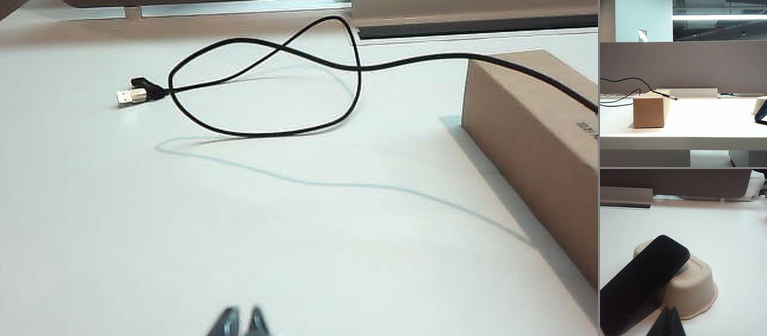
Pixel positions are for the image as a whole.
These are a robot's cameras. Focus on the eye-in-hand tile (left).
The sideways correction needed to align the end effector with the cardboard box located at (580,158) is 0.169 m right.
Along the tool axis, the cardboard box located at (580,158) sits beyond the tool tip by 0.193 m.
